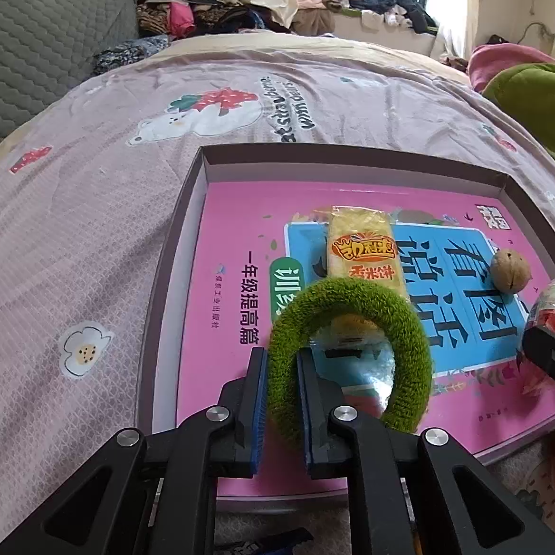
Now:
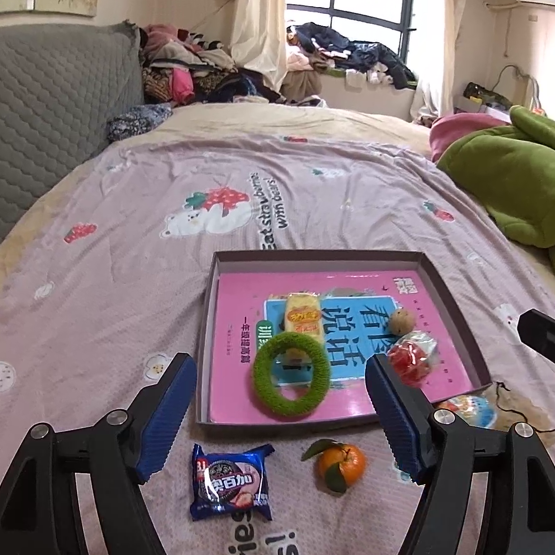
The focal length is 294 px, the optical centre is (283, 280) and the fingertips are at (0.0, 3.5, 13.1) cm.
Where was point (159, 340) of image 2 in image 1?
[89, 299]
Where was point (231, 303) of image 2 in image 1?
[224, 228]
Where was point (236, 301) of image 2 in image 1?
[234, 224]
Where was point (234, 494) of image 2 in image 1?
out of view
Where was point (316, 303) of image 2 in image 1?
[384, 226]
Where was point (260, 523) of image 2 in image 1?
out of view
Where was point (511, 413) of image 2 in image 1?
out of view
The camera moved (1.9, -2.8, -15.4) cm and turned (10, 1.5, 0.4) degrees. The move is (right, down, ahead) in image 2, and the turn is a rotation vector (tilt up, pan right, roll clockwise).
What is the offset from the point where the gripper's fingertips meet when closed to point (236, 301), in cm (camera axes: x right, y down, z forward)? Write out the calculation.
In image 1: (234, 224)
Lens distortion: small
With the camera's turn undone = (234, 224) rotated by (-10, -1.5, -0.4) degrees = (227, 276)
Parallax in y = 276 − 301 = -25 px
Pixels from centre = 276 − 280 = -4 px
Depth = (focal length × move down − pixels from centre × move ahead) / parallax = (294 × (-2.8) − (-4) × (-15.4)) / (-25) = (-823.2 − 61.6) / (-25) = -884.8 / (-25) = 35.4 cm
Right of the camera = (x − centre x) × depth / focal length = (236 − 283) × 35.4 / 294 = -5.7 cm
Down from the camera = (y − centre y) × depth / focal length = (301 − 280) × 35.4 / 294 = 2.5 cm
Offset = (right, down, depth) − fingertips = (-5.7, 2.5, 35.4) − (0.0, 3.5, 13.1) = (-5.7, -1.0, 22.3) cm
Between the fingers? no
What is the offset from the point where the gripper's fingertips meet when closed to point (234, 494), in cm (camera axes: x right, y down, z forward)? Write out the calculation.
In image 1: out of view, so can't triangulate
Depth by eye ≈ 17.8 cm
Right of the camera ≈ -3.8 cm
Down from the camera ≈ 16.2 cm
Offset = (right, down, depth) − fingertips = (-3.8, 16.2, 17.8) − (0.0, 3.5, 13.1) = (-3.8, 12.7, 4.7) cm
Between the fingers? no
